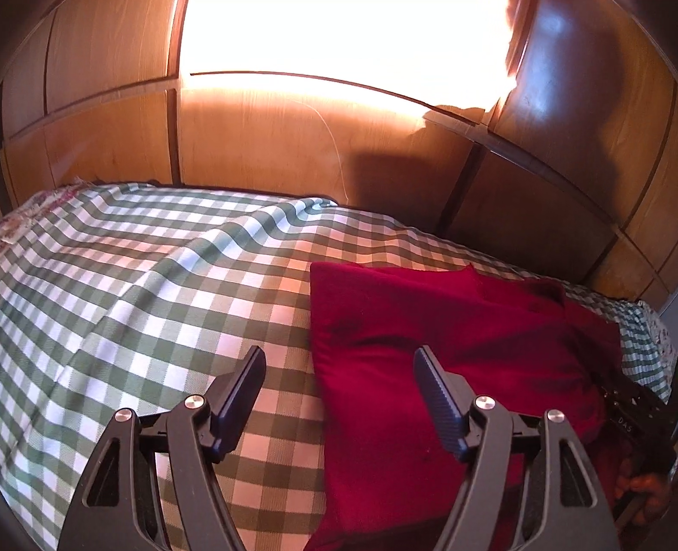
Which one is deeper in the image, the spot at (446, 214) or the dark red garment at pixel (446, 315)? Reply in plain English. Answer: The spot at (446, 214) is more distant.
The green-and-white checked cloth at pixel (146, 276) and the spot at (502, 149): how much farther off is the second one? Reply in plain English. Answer: Roughly 123 mm farther from the camera.
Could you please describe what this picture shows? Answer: A gripper with two dark fingers is over a dark red piece of fabric lying on a green-and-white checked cloth, with wooden panelling and a bright area behind, and part of a hand holding a dark device at the right.
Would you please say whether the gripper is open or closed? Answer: It is open.
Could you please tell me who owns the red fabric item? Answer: Can't tell from the photo.
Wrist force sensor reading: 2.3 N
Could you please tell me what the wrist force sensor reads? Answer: The wrist force sensor reads 2.3 N.
